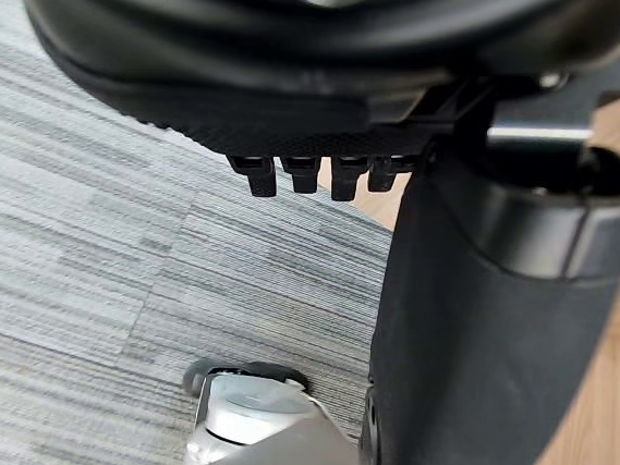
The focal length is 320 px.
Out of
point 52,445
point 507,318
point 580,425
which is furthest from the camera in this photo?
point 580,425

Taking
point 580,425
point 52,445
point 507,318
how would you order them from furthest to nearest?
point 580,425
point 52,445
point 507,318

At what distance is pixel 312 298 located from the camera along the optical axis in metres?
0.572

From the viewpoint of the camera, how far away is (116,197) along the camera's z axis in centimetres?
54.5

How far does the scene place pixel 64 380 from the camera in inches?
18.08

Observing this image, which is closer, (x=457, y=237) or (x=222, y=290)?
(x=457, y=237)

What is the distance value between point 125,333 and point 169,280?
3.88 inches

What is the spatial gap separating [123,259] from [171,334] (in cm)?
14.1

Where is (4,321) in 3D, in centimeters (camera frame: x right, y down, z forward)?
(-43.3, 12.7, 46.3)

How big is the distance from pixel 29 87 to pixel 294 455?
2.347ft

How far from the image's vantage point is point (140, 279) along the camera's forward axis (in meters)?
0.520

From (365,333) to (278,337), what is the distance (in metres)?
0.157

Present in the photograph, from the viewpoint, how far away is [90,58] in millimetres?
46

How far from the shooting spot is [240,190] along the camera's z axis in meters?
0.599

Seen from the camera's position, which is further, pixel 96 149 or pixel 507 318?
pixel 96 149

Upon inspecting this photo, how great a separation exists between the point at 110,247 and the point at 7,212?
0.507ft

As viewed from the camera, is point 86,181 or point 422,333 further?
point 86,181

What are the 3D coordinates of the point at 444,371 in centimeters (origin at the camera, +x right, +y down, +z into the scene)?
(2.2, 2.3, 5.1)

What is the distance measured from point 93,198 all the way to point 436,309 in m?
0.612

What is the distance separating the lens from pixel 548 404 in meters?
0.049

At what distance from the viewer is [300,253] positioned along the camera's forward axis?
591 millimetres

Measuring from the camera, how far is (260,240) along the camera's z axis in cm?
58.2

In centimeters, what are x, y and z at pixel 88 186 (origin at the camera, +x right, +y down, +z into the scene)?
(-35.7, -7.3, 54.0)
